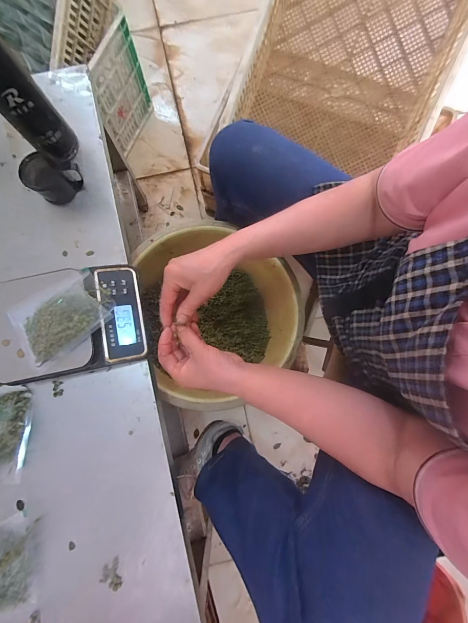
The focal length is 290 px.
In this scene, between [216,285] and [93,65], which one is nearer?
[216,285]

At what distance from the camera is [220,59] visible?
1102 millimetres

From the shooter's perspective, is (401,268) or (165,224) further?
(165,224)

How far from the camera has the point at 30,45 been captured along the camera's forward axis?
2.352 ft

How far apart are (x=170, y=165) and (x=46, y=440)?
923 millimetres

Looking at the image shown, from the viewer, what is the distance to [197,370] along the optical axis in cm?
38.2

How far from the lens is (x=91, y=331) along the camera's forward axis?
1.275ft

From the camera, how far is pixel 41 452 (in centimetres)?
43.9

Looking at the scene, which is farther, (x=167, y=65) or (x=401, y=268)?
(x=167, y=65)

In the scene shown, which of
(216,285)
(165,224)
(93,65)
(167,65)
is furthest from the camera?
(167,65)

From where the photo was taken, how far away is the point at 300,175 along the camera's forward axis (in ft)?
1.450

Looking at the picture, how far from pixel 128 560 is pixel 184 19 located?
5.516ft

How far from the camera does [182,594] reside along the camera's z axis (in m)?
0.406

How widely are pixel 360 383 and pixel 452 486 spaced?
0.196 m

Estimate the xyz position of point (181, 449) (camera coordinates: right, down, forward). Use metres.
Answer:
(-0.120, 0.314, 0.652)

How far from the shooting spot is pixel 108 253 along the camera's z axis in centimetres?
47.7

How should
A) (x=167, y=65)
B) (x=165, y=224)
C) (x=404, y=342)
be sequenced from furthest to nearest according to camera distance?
1. (x=167, y=65)
2. (x=165, y=224)
3. (x=404, y=342)

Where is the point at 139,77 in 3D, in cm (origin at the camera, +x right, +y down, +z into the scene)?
(-30.8, -76.5, 93.8)

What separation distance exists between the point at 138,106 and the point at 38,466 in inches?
43.18

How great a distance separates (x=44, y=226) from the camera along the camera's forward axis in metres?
0.490

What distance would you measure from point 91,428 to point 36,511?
13.6 centimetres

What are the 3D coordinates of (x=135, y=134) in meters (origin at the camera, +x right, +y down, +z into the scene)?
(-0.347, -0.629, 1.019)

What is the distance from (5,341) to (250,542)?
17.04 inches
